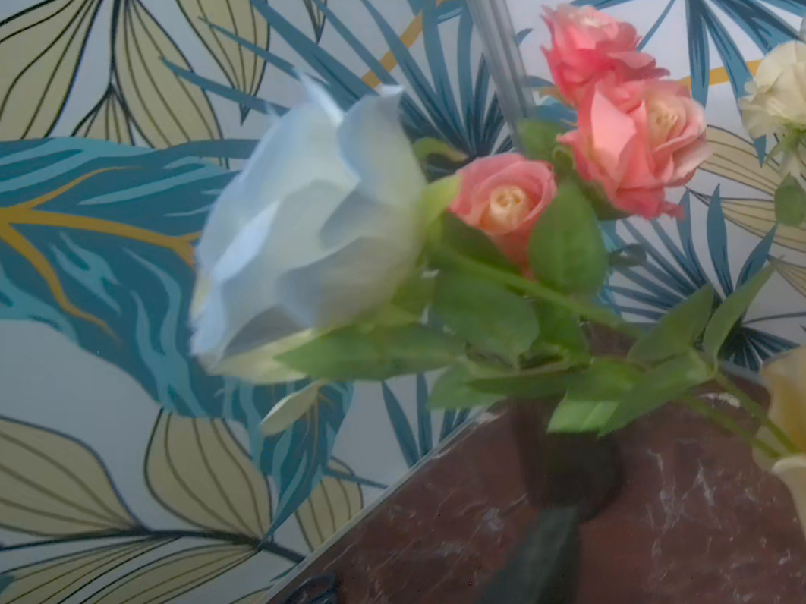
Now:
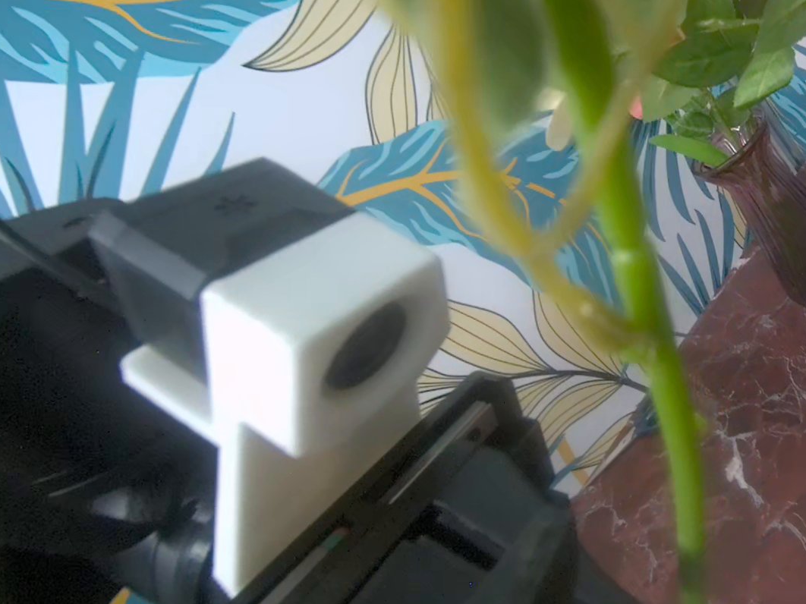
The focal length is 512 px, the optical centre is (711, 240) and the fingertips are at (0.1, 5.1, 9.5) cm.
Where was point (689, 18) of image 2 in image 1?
[533, 345]
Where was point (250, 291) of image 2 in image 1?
out of view
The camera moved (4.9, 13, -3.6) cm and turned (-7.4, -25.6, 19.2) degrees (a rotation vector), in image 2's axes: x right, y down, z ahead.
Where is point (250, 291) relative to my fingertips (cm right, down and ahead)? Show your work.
In image 1: out of view, so can't triangulate
Depth ≈ 8.3 cm
Right of the camera = (x - centre x) · depth / focal length = (250 - 711) · 8.3 / 512 = -7.5 cm
Down from the camera = (y - centre y) · depth / focal length = (291 - 240) · 8.3 / 512 = 0.8 cm
Offset = (right, down, depth) - fingertips = (-7.5, 0.8, 8.3) - (0.1, 5.1, 9.5) = (-7.6, -4.3, -1.2) cm
Is that point where the fingertips would close? no
